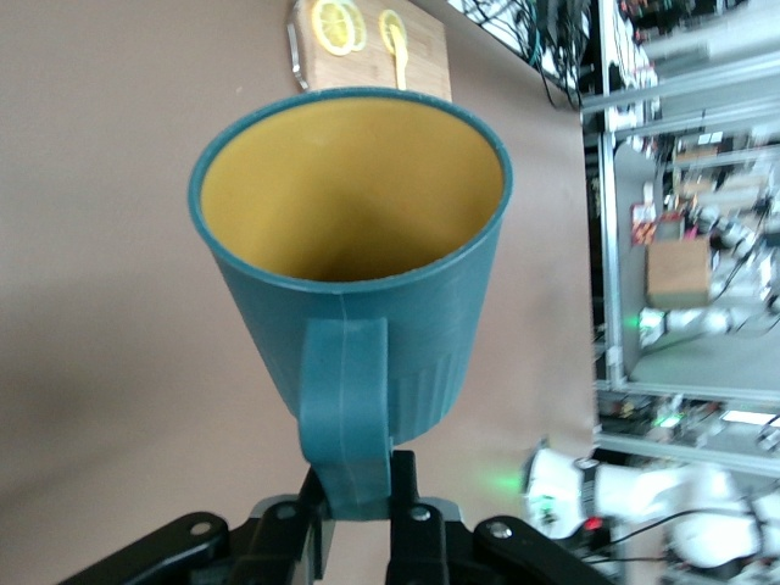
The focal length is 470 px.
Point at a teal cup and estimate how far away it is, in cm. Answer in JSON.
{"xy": [347, 207], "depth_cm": 15.9}
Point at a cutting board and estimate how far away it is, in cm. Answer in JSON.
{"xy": [369, 66], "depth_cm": 58.0}
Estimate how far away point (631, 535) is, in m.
1.04
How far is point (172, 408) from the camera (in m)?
0.38
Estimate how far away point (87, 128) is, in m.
0.33
